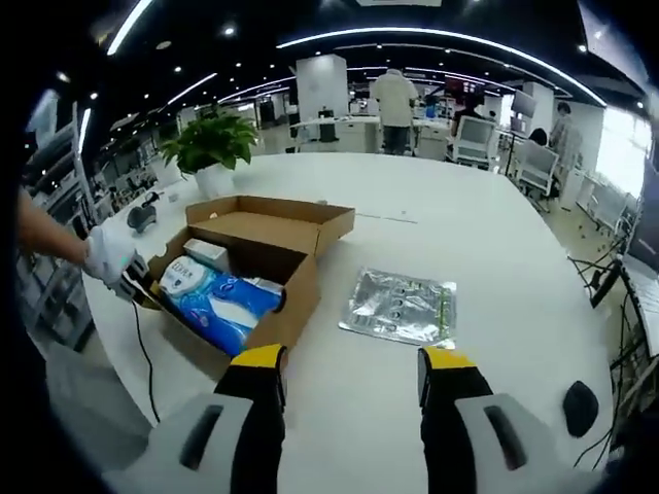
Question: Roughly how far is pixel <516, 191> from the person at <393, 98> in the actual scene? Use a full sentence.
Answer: The direct distance between pixel <516, 191> and the person at <393, 98> works out to 214.2 centimeters.

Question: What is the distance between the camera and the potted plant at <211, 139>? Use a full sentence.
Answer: In camera coordinates, the potted plant at <211, 139> has a depth of 54.3 centimeters.

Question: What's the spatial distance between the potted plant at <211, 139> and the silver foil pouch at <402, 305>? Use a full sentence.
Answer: The distance separating the potted plant at <211, 139> and the silver foil pouch at <402, 305> is roughly 73.0 centimeters.

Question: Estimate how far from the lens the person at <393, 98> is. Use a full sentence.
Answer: From the viewpoint of this photo, the person at <393, 98> is 206.8 centimeters away.

